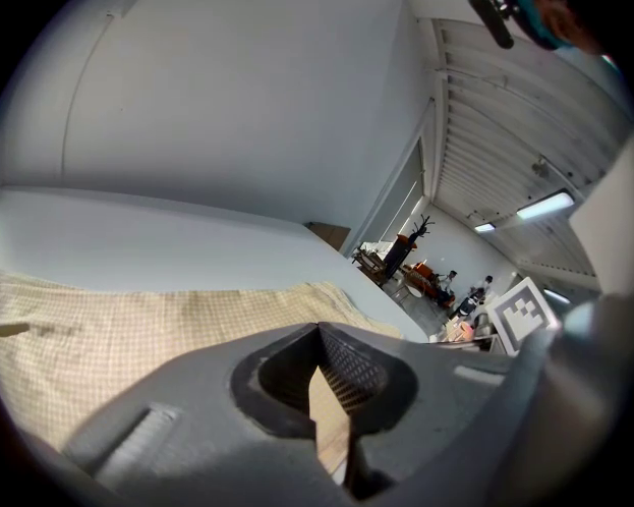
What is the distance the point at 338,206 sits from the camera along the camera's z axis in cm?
104.8

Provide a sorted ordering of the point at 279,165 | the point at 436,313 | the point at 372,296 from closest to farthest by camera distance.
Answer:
the point at 372,296 → the point at 279,165 → the point at 436,313

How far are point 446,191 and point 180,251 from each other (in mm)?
5062

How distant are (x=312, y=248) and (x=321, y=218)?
1.857 feet

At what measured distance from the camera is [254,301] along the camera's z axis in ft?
0.696

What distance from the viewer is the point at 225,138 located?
0.374 meters

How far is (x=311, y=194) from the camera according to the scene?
2.633ft

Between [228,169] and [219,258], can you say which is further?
[228,169]

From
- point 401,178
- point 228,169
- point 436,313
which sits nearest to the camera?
point 228,169

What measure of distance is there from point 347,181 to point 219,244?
901mm

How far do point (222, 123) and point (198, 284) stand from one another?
0.483 m

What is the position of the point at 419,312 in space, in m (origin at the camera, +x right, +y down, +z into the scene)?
(2.447, 1.417, 3.152)

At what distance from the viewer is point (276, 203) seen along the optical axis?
67.8 centimetres

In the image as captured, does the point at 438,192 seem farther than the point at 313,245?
Yes

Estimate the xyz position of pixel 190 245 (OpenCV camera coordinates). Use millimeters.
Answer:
(-230, -12, 234)

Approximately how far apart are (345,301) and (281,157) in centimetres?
58.3

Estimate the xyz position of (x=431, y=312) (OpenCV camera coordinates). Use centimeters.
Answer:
(305.5, 158.5, 340.1)

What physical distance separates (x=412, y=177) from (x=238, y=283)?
3205 mm

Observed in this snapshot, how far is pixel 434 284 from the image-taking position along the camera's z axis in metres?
4.123

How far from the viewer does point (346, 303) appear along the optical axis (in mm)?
309

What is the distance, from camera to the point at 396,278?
14.051ft

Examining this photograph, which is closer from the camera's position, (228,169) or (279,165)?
(228,169)

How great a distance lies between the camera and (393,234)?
3.917 metres
